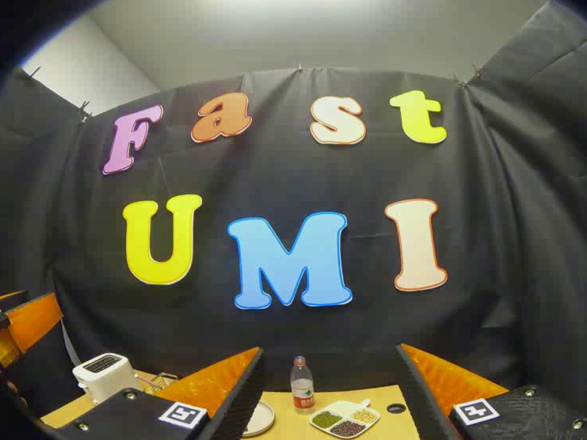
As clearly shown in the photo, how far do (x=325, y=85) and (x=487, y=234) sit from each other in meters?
0.81

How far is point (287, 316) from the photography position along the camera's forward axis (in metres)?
0.71

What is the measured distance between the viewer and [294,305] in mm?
715

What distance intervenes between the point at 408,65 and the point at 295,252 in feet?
3.34

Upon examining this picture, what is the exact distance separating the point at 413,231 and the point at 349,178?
263 mm

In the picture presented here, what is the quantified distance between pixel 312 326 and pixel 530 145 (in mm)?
967

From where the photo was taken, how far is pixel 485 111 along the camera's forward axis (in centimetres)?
65.8

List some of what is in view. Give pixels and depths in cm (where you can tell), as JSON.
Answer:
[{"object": "white toaster", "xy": [104, 376]}, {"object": "plastic bottle", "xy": [302, 385], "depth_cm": 54.3}]

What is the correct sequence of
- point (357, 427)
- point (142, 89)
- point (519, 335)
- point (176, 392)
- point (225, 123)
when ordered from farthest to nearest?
point (142, 89) → point (225, 123) → point (519, 335) → point (357, 427) → point (176, 392)

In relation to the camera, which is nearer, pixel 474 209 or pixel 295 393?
pixel 295 393

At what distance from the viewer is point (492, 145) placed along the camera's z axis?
2.079 ft

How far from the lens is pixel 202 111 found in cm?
85.0

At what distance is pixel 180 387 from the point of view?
81 mm

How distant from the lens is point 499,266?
0.59 m

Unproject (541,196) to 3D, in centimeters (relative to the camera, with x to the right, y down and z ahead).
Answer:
(73.2, -11.1, 48.5)

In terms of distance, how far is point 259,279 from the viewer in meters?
0.74

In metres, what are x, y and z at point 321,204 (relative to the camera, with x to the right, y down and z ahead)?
(0.081, -0.052, 0.743)

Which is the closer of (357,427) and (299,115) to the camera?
(357,427)
